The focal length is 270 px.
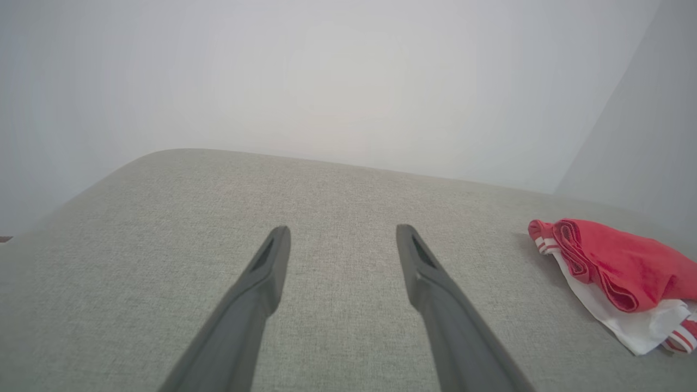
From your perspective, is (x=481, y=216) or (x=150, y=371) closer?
(x=150, y=371)

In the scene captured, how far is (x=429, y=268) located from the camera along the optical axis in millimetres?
82

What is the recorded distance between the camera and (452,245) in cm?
31.7

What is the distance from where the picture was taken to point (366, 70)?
59.7cm

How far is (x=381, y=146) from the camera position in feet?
2.262

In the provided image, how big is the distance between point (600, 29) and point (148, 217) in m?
0.921

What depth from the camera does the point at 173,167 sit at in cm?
41.0

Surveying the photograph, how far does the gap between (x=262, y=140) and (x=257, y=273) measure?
0.653 meters

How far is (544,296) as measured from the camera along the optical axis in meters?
0.271

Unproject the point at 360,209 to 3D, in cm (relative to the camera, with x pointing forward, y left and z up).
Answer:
(35.5, -1.6, -0.1)

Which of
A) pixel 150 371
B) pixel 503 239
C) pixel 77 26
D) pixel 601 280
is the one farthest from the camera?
pixel 77 26

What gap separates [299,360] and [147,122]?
72.2 cm

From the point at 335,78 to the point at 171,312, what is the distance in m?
0.561

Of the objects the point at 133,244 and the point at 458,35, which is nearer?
the point at 133,244

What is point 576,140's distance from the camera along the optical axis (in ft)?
2.262

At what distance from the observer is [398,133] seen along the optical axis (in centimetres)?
67.4

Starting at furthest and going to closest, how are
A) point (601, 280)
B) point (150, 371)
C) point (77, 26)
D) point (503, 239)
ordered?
point (77, 26) > point (503, 239) > point (601, 280) > point (150, 371)

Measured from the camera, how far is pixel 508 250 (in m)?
0.325

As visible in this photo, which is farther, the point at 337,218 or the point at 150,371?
the point at 337,218

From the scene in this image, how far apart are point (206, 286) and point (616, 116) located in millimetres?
1000

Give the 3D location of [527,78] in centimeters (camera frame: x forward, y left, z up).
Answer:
(60.8, -41.9, 30.5)

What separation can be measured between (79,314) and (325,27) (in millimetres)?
606

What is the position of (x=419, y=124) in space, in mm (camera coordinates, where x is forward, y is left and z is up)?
(661, -176, 209)
